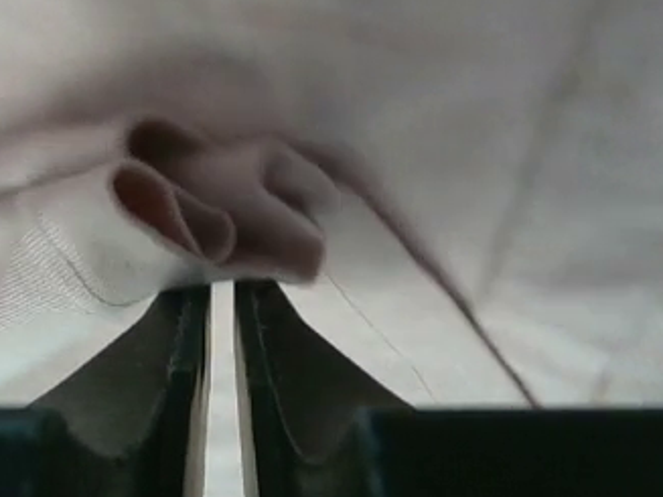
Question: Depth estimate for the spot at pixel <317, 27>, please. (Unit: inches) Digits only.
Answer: 4.4

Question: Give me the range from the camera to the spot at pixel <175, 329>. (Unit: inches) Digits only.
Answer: 4.2

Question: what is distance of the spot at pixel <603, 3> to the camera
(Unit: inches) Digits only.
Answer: 3.9

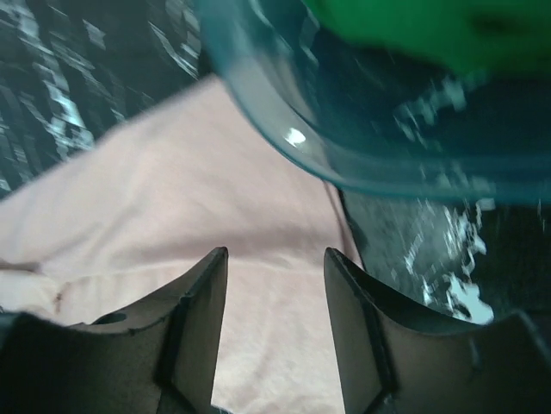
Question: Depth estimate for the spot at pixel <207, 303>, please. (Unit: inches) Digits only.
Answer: 4.2

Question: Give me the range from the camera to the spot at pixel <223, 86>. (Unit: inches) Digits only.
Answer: 8.8

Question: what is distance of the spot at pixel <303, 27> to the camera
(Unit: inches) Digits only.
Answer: 7.4

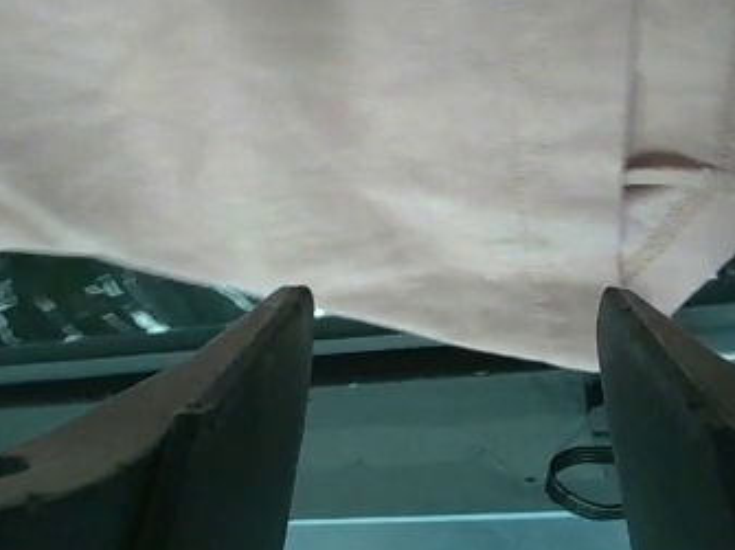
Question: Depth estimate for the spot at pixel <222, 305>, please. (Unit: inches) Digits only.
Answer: 11.9

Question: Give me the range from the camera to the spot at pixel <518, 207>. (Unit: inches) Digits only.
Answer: 9.3

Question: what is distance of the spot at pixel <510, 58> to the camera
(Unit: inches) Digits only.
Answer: 7.8

